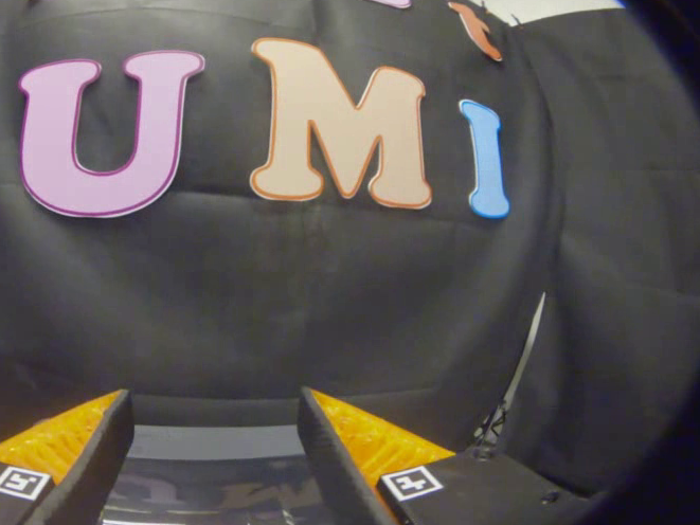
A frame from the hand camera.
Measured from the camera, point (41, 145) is 32 cm away.
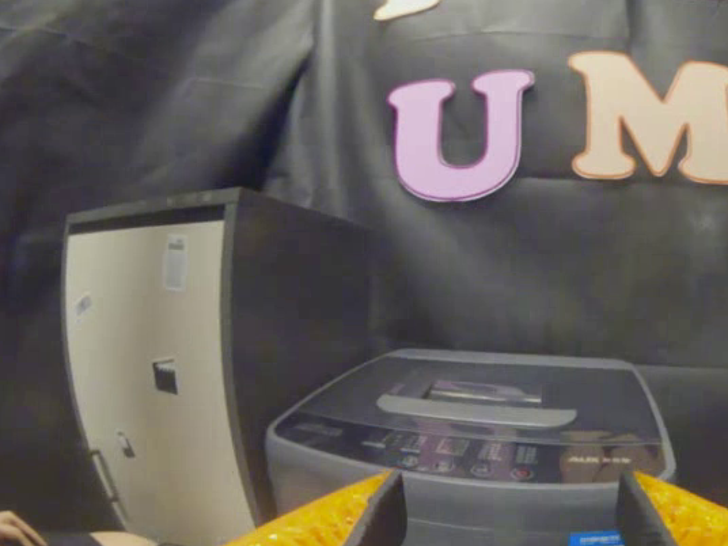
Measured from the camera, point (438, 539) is 30 cm away.
